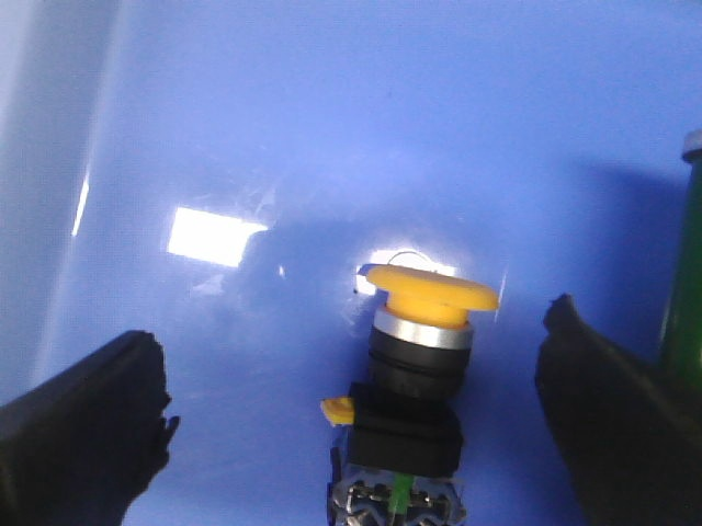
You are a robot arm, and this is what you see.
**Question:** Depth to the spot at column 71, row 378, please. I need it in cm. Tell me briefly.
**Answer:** The distance from the camera to the spot at column 71, row 378 is 8.3 centimetres.

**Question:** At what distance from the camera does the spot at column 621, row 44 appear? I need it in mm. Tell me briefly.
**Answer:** The z-distance from the camera to the spot at column 621, row 44 is 171 millimetres.

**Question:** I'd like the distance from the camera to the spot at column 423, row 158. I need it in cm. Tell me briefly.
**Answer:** From the viewpoint of this photo, the spot at column 423, row 158 is 16.8 centimetres away.

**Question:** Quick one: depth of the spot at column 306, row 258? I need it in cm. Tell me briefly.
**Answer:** The distance from the camera to the spot at column 306, row 258 is 16.6 centimetres.

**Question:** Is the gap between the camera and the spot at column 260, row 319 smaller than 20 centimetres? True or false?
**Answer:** True.

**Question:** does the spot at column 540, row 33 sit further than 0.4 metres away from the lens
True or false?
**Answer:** False.

